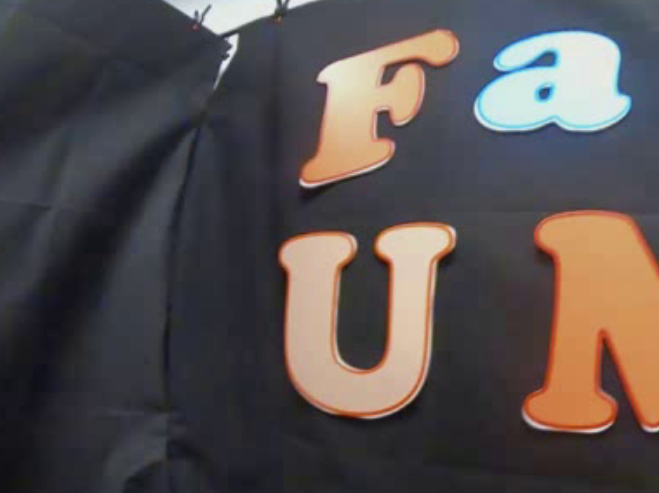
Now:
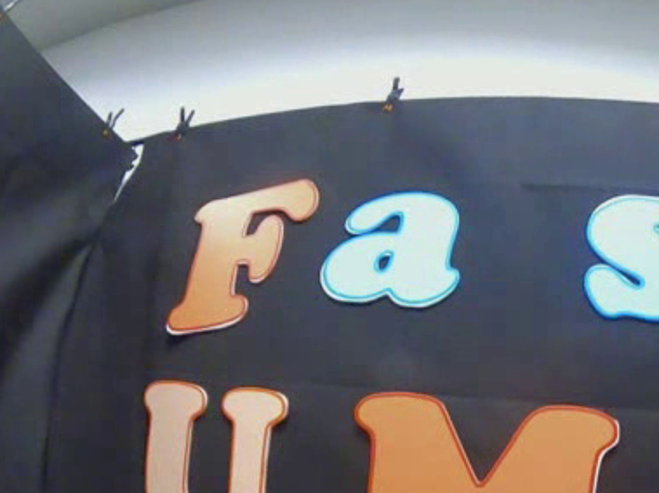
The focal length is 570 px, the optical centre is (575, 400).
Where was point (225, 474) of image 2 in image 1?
[383, 321]
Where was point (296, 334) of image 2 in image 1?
[454, 168]
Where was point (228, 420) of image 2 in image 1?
[384, 262]
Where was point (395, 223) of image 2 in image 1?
[550, 58]
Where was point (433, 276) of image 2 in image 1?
[603, 102]
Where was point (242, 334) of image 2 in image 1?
[391, 175]
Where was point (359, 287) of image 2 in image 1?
[520, 117]
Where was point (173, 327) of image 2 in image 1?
[308, 180]
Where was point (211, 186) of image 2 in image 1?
[328, 52]
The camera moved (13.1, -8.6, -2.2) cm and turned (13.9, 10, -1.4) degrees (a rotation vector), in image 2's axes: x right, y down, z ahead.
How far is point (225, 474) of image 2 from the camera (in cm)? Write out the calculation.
In image 1: (383, 321)
Lens distortion: too large to triangulate
Depth by eye ~ 77.1 cm
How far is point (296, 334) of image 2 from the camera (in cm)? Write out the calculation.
In image 1: (454, 168)
Lens distortion: too large to triangulate
Depth by eye ~ 82.0 cm
